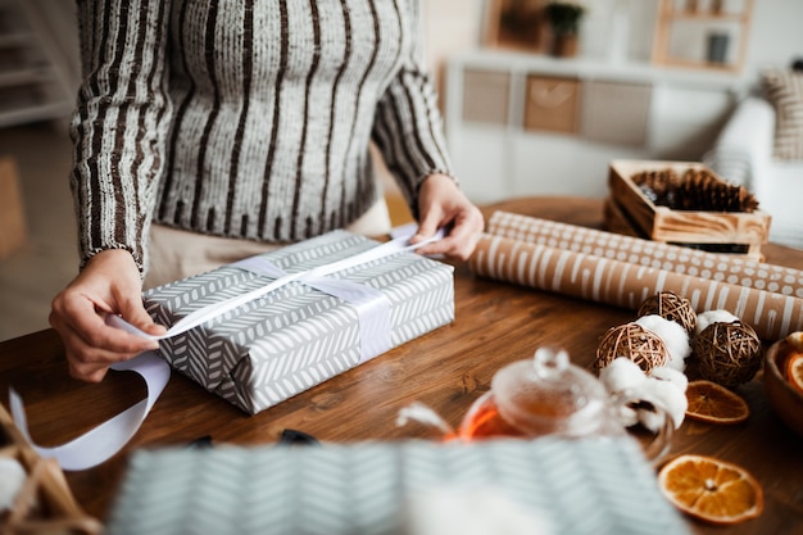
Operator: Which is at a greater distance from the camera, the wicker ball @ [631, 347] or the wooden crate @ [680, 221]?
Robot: The wooden crate, by depth.
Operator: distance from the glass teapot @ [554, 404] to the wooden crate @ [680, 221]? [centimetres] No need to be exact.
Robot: Close to 44cm.
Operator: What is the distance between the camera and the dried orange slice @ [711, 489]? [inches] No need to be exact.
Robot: That's 30in.
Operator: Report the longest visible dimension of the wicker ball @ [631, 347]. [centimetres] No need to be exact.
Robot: That's around 5cm.
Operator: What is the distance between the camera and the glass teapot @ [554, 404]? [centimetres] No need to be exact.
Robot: The glass teapot @ [554, 404] sits about 73cm away.
